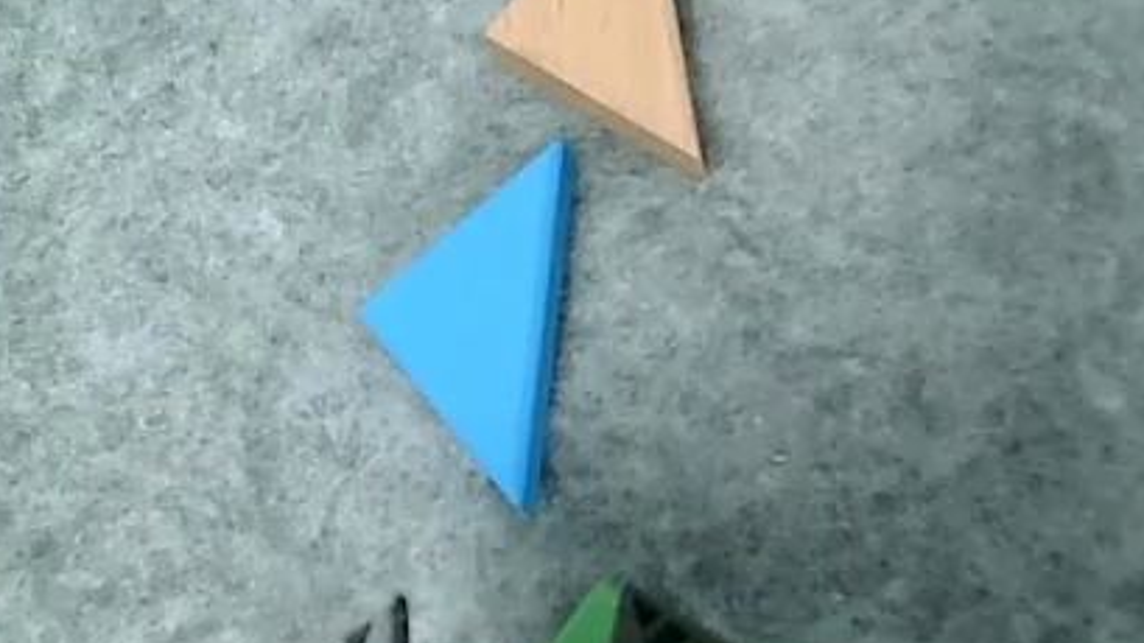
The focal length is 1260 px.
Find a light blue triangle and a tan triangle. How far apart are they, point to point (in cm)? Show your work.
Light blue triangle: pixel (468, 317), depth ≈ 16.2 cm
Tan triangle: pixel (591, 29), depth ≈ 16.3 cm
Offset in the image plane ≈ 4.0 cm
Depth offset = 16.3 − 16.2 = 0.1 cm
Distance = √(offset in the image plane² + depth offset²) = √(4.0² + 0.1²) = 4.0 cm
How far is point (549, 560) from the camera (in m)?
0.157
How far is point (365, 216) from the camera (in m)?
0.178
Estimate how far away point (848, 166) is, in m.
0.157
